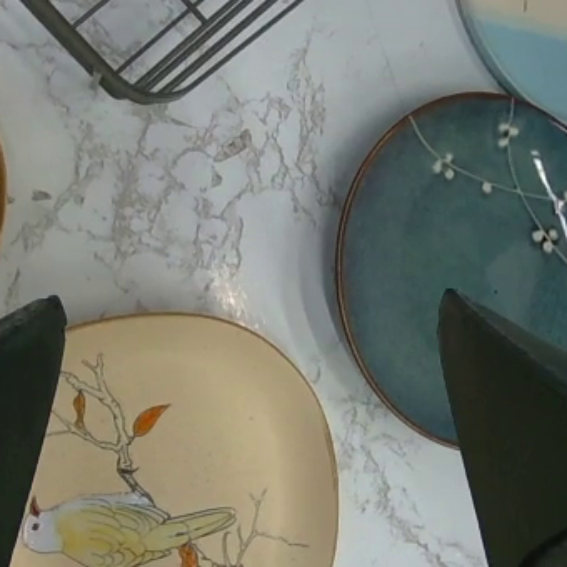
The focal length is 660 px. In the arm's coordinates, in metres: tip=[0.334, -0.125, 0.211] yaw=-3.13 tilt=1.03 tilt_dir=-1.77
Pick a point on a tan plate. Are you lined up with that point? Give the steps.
Tan plate: at (184, 506)
Where the gripper would land if it went straight down: (130, 304)
Offset right in the picture ≈ 0.028 m
Offset up in the picture ≈ -0.103 m
Picture right, in the arm's axes = (cos(yaw), sin(yaw)) = (cos(-3.13), sin(-3.13)) = (-1.000, -0.012)
Picture up, in the arm's axes = (-sin(yaw), cos(yaw)) = (0.012, -1.000)
Move = offset right × picture right + offset up × picture up = 0.028 × (-1.000, -0.012) + (-0.103) × (0.012, -1.000) = (-0.029, 0.103) m
Goal = tip + move = (0.334, -0.125) + (-0.029, 0.103) = (0.305, -0.022) m
Distance to move = √((-0.029)² + 0.103²) = 0.107 m
Lined up (within 0.02 m)? 0.107 ≥ 0.02, so no
